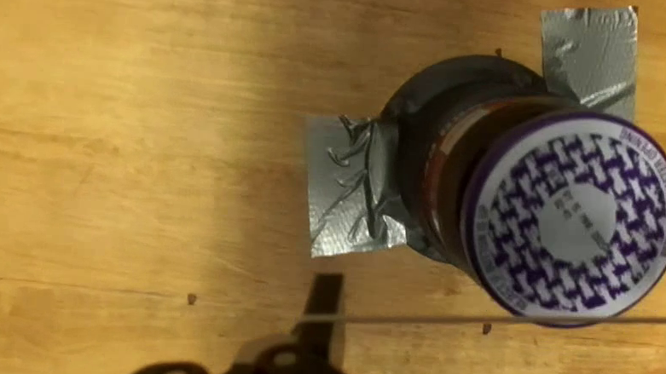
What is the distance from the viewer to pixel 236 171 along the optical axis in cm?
30.8

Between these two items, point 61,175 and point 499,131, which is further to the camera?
point 61,175

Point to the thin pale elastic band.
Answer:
(425, 319)

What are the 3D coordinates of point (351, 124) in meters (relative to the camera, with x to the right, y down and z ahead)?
(0.009, -0.030, 0.303)

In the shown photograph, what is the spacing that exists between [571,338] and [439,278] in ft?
0.269

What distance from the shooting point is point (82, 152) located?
0.306 meters

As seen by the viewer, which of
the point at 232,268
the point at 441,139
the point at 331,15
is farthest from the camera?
the point at 232,268

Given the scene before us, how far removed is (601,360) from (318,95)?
0.684 ft

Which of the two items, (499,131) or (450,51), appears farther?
(450,51)

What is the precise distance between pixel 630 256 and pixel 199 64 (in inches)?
8.20

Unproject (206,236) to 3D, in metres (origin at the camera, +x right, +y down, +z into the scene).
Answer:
(-0.061, 0.024, 0.314)

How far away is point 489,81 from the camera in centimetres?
28.2

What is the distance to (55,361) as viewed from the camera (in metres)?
0.324

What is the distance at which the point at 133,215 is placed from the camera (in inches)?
12.27

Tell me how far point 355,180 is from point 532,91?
95 mm

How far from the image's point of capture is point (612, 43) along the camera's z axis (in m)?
0.298

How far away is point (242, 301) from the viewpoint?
12.58 inches

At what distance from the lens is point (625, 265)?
0.571ft
